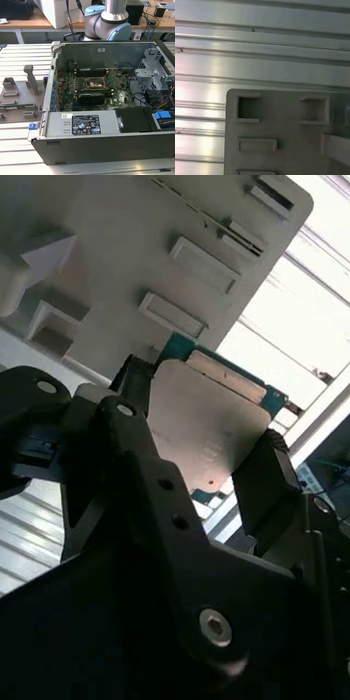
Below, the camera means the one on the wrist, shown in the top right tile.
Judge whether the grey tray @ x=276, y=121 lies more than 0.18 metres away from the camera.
yes
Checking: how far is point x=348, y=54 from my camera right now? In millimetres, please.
401
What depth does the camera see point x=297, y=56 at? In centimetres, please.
40
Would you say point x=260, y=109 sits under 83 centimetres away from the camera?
yes
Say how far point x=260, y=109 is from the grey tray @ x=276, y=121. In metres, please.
0.03
